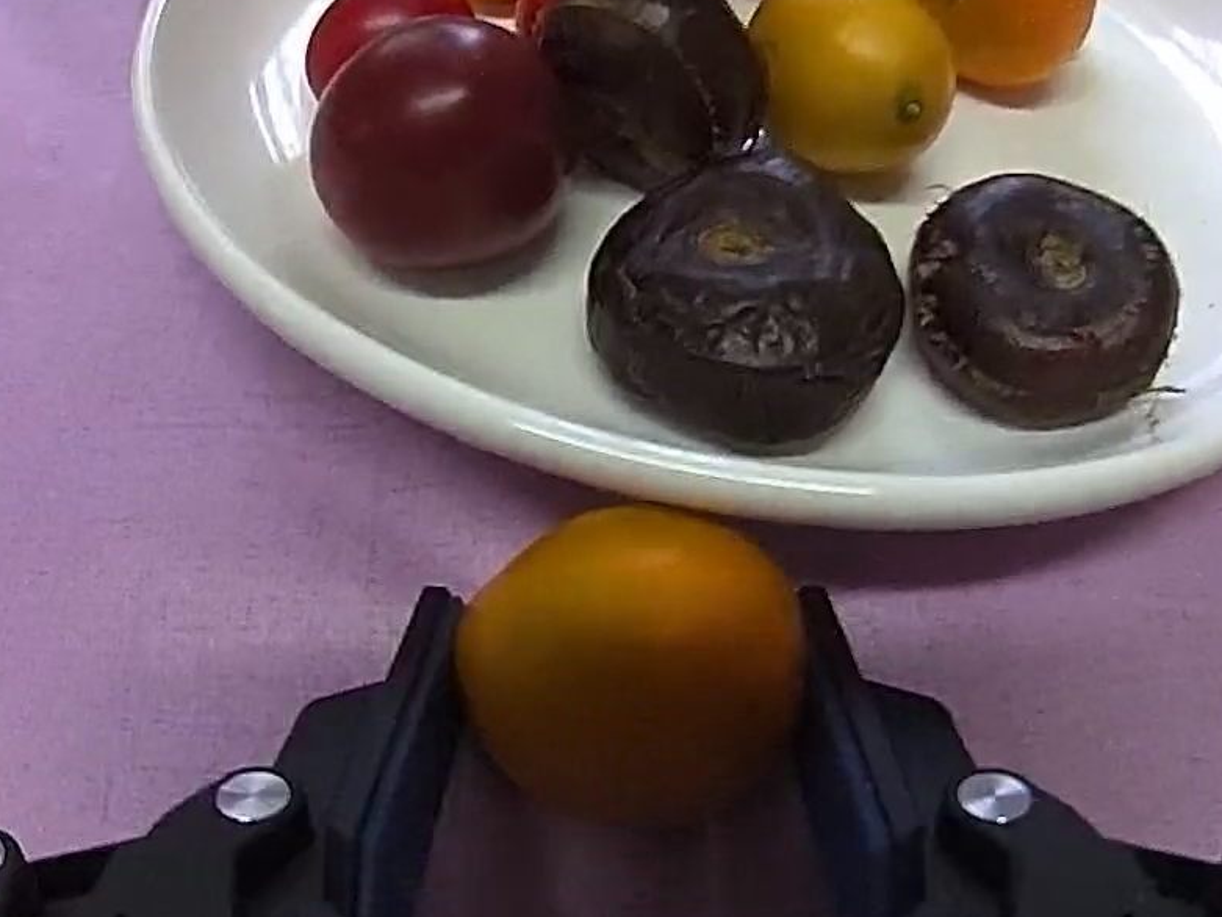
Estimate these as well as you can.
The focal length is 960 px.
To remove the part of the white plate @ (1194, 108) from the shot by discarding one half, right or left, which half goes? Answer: right
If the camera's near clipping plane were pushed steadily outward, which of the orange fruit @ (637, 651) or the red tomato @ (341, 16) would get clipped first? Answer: the orange fruit
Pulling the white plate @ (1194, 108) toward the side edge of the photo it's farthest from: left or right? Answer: left
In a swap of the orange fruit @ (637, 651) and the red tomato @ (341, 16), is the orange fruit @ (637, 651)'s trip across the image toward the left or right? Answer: left
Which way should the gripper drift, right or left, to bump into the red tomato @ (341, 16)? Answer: left
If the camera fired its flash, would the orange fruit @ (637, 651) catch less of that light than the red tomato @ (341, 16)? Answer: no
